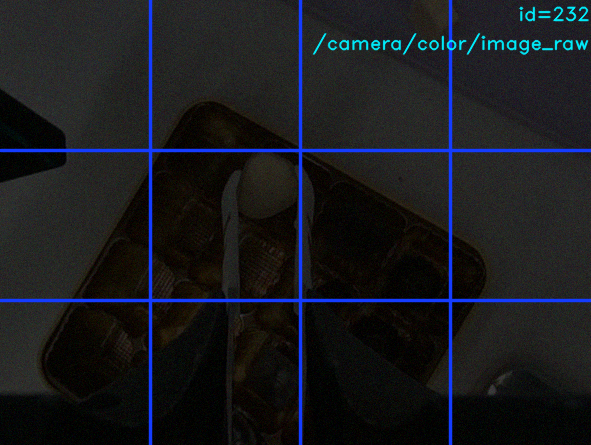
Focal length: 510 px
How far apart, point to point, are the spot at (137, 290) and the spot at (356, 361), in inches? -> ~8.5 inches
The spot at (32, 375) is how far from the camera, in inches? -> ~12.8 inches
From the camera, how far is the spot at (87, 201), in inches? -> ~13.2 inches
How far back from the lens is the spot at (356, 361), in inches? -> ~3.8 inches
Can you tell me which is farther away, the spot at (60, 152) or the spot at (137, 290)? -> the spot at (137, 290)
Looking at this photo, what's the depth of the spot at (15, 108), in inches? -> ~5.9 inches
